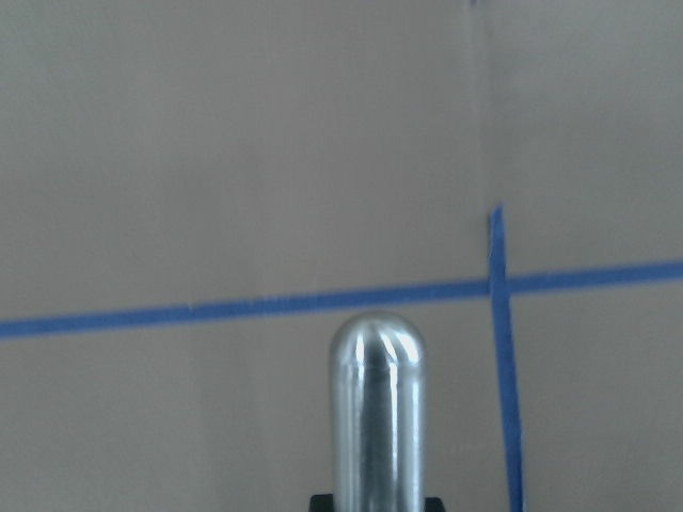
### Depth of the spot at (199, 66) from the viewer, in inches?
roughly 12.9 in

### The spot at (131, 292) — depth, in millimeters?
roughly 317 mm

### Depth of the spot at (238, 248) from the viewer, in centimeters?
roughly 31.4 cm

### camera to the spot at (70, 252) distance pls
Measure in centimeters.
roughly 32.3 cm

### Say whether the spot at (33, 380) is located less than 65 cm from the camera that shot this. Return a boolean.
true

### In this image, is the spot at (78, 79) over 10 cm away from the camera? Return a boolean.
true

